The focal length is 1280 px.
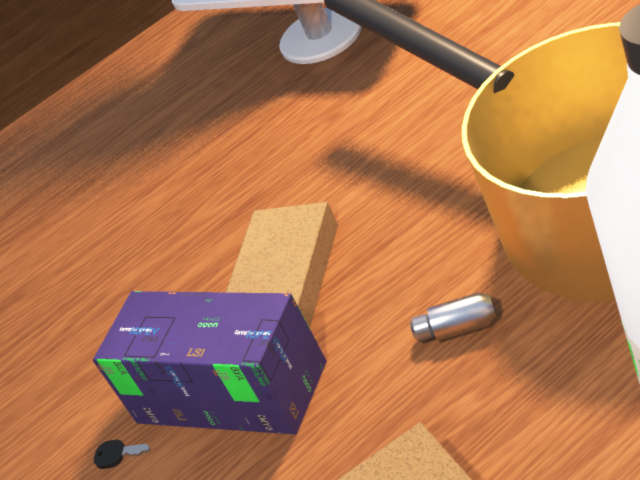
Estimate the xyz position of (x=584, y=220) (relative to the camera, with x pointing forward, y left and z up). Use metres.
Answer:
(0.763, -0.159, 0.012)

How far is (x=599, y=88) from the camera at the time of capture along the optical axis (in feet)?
2.94

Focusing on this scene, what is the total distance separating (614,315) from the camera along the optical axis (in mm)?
801

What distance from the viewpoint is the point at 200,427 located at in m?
0.86

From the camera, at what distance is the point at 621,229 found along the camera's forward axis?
1.704ft

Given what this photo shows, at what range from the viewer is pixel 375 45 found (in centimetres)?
111.6

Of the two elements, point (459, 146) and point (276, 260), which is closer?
point (276, 260)

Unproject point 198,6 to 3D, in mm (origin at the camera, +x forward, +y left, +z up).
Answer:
(1104, 104, 201)

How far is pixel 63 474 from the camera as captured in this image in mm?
871

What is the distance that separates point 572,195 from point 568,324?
0.10 meters

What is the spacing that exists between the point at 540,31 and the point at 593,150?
172 mm

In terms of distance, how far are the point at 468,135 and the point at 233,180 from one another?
27.1 centimetres

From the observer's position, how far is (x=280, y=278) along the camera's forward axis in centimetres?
89.9

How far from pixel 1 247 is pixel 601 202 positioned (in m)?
0.68

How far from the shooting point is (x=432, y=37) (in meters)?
0.90

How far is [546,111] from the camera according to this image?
2.956 ft

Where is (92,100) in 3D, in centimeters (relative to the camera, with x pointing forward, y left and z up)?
(121.4, 21.4, 13.1)

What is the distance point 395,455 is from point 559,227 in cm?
17.3

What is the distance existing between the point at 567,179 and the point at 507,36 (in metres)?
0.20
